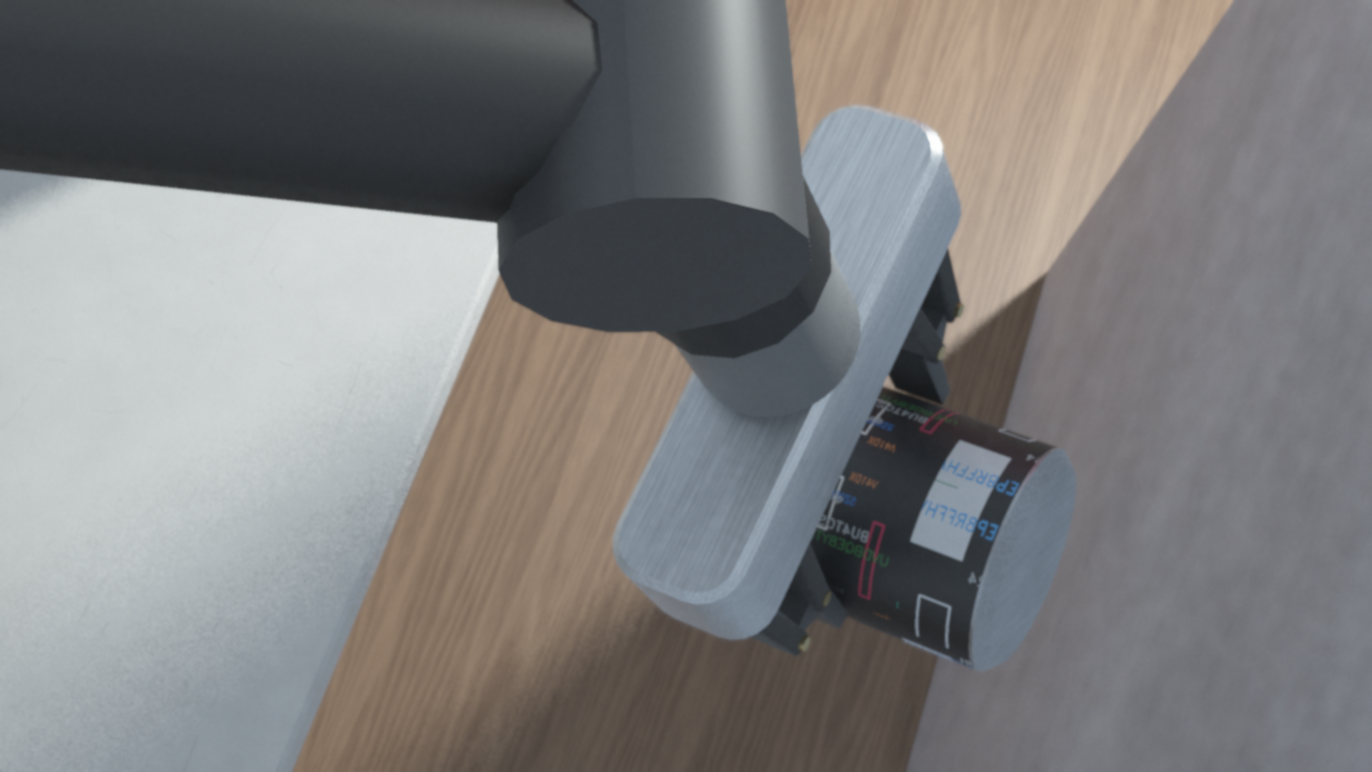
**Question:** Which is further off, point x=1075, y=592 or point x=304, y=424?
A. point x=1075, y=592
B. point x=304, y=424
**Answer:** A.

**Question:** How far is point x=1007, y=647 from me, looking through this camera?
A. 0.616 meters
B. 0.437 meters
**Answer:** A.

**Question:** Tell which is farther away: point x=1056, y=558 or point x=913, y=275.
A. point x=1056, y=558
B. point x=913, y=275
**Answer:** A.

**Question:** How far does point x=1007, y=647 sit from point x=304, y=424?
A. 0.441 meters
B. 0.288 meters
C. 0.189 meters
**Answer:** B.

**Question:** For this photo, is point x=1025, y=582 or point x=466, y=60 closer to the camera?
A. point x=466, y=60
B. point x=1025, y=582
**Answer:** A.

**Question:** What's the as-the-crow-flies distance from point x=466, y=60 to point x=1025, y=582?
A. 0.151 meters
B. 0.075 meters
C. 0.303 meters
D. 0.611 meters
**Answer:** C.

